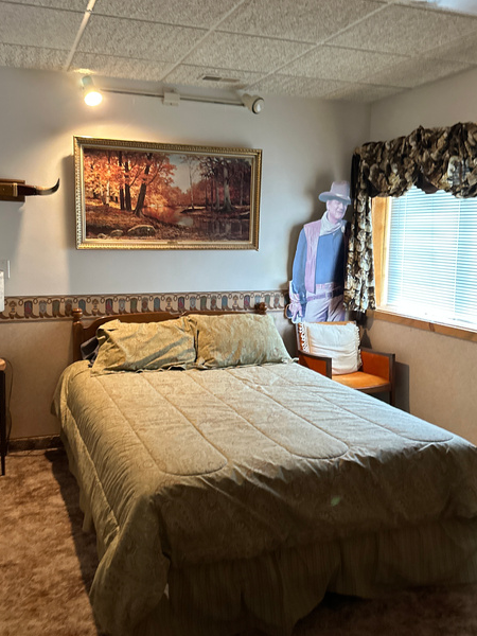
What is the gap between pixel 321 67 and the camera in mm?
3514

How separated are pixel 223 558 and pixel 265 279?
261cm

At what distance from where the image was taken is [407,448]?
2.48 metres

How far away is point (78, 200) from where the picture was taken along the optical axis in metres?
3.75

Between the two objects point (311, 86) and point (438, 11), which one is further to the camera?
point (311, 86)

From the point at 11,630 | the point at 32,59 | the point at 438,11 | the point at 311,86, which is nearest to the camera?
the point at 11,630

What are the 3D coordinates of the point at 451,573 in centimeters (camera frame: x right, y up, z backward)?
(89, -107, -250)

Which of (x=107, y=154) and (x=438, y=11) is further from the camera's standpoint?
(x=107, y=154)

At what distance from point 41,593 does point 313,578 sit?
3.63 ft

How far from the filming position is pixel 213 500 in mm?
2125

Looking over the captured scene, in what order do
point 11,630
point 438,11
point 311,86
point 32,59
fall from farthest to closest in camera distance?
point 311,86, point 32,59, point 438,11, point 11,630

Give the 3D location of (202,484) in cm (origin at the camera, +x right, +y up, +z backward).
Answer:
(-13, -61, -214)

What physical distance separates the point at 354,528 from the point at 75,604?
3.76ft

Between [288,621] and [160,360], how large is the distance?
1.82 m

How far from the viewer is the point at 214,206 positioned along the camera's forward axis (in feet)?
13.7

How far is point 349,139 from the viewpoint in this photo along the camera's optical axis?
14.9 feet

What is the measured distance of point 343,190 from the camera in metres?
4.35

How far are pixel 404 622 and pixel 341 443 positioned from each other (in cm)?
69

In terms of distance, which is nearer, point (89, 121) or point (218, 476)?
point (218, 476)

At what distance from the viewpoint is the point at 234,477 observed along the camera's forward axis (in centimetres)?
220

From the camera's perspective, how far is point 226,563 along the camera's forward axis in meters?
2.15

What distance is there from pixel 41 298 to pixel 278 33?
220cm

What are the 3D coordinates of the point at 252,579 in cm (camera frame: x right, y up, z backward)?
(5, -96, -217)
